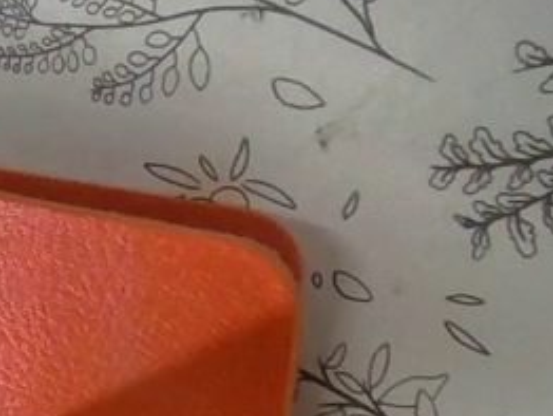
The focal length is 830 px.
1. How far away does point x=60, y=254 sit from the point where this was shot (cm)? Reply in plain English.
The camera is 9.3 cm from point x=60, y=254.
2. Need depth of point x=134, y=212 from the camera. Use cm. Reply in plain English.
Roughly 10.6 cm.
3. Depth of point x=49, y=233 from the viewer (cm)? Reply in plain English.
It's roughly 9.3 cm from the lens.
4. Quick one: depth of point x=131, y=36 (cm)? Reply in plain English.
I'd say 10.5 cm.
